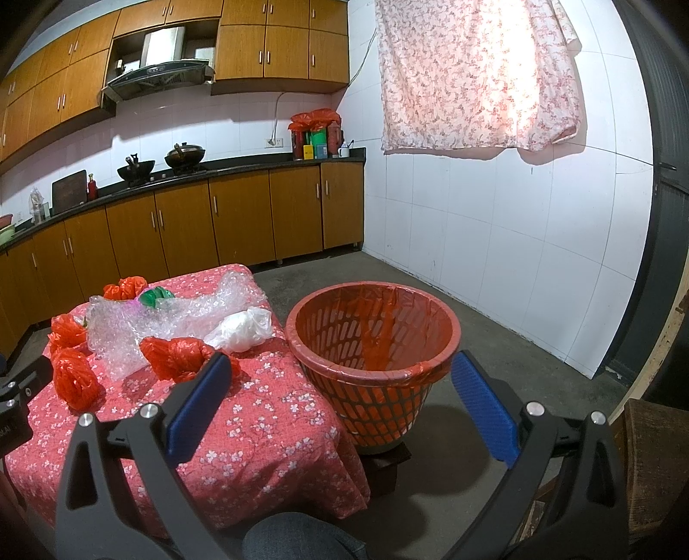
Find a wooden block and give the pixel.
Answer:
(650, 457)

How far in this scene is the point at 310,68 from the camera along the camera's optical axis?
160.1 cm

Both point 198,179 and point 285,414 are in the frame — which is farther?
point 198,179

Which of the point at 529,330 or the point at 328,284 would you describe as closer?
the point at 529,330

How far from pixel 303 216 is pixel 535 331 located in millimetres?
1664

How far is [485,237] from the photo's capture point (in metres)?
1.193

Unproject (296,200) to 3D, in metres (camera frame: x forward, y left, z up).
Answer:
(1.815, 0.335, 0.576)

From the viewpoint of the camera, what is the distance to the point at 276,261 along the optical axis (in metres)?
2.016

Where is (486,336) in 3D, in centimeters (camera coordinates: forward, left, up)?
(113.5, -69.4, -26.6)

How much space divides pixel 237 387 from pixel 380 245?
184.6cm

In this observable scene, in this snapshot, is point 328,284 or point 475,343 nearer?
point 475,343

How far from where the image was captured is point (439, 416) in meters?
0.758

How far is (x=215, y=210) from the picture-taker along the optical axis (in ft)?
5.109

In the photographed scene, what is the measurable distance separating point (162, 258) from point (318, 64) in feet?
6.259

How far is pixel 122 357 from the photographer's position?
238mm

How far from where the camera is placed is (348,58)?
168.6 cm

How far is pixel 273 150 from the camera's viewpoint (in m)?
2.086

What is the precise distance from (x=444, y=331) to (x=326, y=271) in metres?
1.492

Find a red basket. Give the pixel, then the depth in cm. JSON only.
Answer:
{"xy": [373, 345], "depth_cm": 57.6}

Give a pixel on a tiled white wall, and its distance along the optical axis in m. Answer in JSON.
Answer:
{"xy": [517, 241], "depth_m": 1.031}
